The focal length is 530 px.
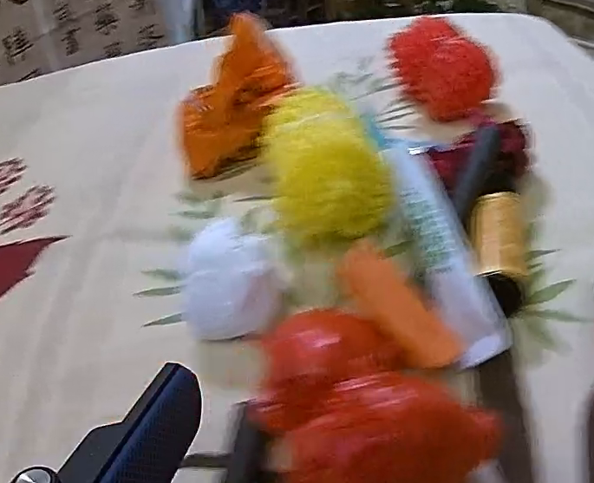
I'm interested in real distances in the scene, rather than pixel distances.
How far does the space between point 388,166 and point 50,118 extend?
306 millimetres

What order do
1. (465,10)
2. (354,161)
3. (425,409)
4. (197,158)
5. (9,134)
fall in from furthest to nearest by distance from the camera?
(465,10) → (9,134) → (197,158) → (354,161) → (425,409)

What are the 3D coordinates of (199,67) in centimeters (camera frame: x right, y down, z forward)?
(-8.4, -13.9, 41.3)

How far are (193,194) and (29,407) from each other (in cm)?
13.7

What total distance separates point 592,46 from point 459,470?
5.557ft

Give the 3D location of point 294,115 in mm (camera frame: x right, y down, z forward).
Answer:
(-2, -56, 234)

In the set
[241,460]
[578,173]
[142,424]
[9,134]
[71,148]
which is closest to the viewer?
[142,424]

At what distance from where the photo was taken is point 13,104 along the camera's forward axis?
43.2 cm

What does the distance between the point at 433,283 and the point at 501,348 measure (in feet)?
0.112

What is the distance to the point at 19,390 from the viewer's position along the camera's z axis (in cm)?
19.4

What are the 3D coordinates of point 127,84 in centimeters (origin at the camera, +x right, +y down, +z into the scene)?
(-14.4, -12.5, 41.2)

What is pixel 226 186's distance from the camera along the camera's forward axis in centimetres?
27.6

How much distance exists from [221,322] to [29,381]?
9.1 centimetres

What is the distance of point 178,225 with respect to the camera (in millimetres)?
257

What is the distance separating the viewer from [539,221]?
0.220 m

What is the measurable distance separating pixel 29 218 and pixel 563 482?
11.57 inches

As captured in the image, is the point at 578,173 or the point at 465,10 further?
the point at 465,10

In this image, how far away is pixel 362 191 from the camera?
8.46 inches

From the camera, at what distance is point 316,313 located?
0.162 m

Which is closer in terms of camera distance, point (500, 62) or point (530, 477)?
point (530, 477)

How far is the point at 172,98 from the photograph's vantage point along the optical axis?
0.374 m

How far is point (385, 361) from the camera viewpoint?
15.7cm

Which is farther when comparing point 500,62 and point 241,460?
point 500,62
